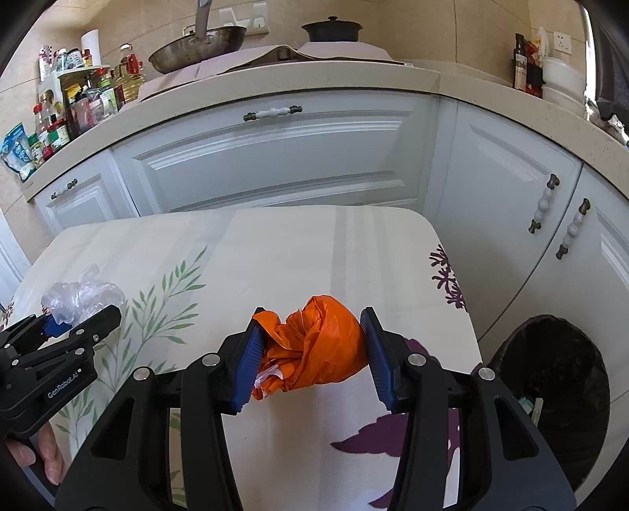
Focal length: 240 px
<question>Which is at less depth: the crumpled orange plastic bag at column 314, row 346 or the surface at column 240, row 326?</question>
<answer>The crumpled orange plastic bag at column 314, row 346 is in front.</answer>
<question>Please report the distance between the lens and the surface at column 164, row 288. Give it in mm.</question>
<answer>Close to 200 mm.</answer>
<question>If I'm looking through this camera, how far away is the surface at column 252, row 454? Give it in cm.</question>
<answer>That's 10.1 cm.</answer>
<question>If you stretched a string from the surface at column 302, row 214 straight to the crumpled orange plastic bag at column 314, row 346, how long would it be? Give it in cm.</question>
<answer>About 20.0 cm, straight-line.</answer>
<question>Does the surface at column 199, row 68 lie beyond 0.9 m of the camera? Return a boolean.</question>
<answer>false</answer>
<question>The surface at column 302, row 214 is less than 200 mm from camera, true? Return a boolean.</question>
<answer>false</answer>
